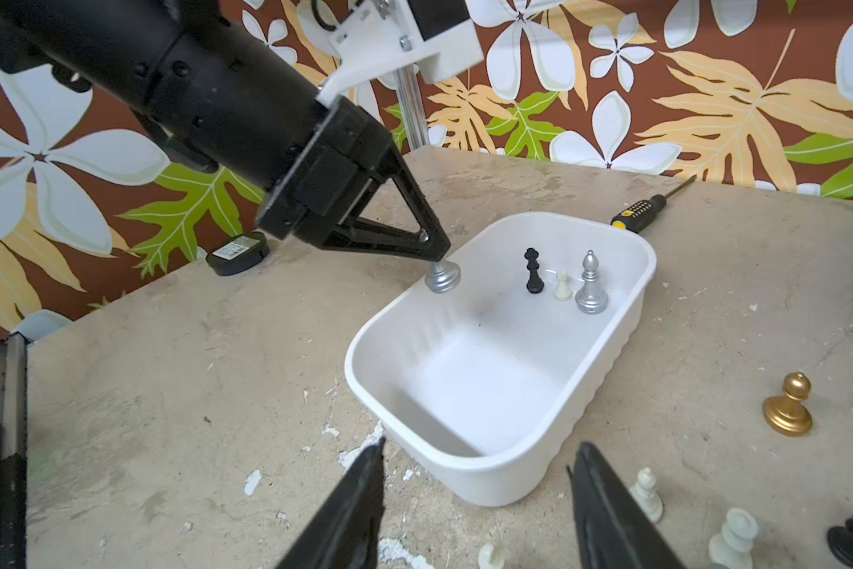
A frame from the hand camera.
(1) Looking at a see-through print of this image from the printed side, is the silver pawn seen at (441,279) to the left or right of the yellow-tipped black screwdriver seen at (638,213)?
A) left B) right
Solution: A
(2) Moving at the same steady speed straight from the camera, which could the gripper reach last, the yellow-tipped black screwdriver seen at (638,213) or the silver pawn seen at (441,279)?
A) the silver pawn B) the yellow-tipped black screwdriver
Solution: B
